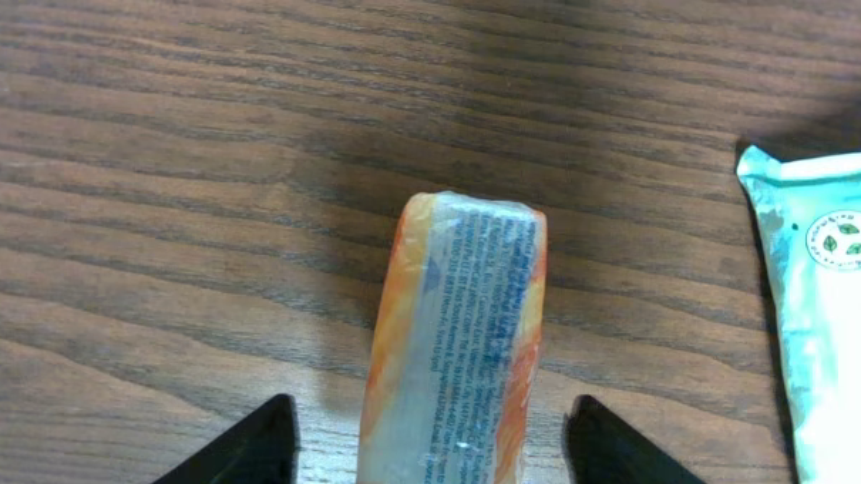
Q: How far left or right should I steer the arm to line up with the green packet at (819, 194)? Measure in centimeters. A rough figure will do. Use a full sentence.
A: Compared with the fingertips, the green packet at (819, 194) sits off to the side by 10 cm right.
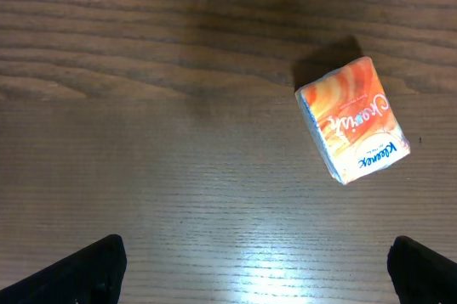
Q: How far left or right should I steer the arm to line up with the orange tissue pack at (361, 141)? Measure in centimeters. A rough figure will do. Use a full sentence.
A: Compared with the fingertips, the orange tissue pack at (361, 141) sits off to the side by 7 cm right.
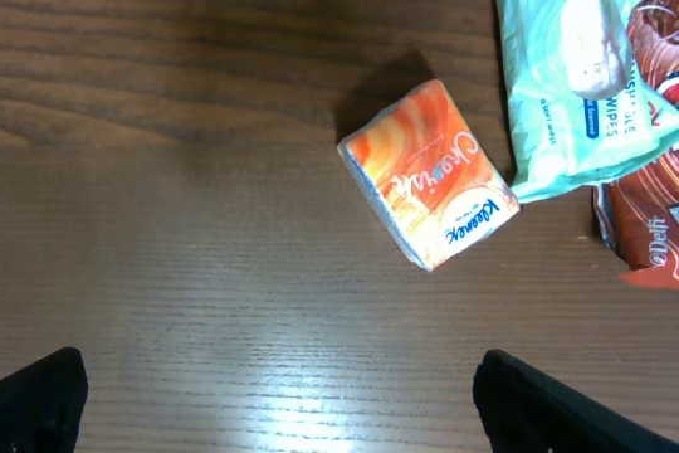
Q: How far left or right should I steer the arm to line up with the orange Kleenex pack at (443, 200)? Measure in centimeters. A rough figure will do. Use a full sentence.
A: Compared with the fingertips, the orange Kleenex pack at (443, 200) sits off to the side by 7 cm right.
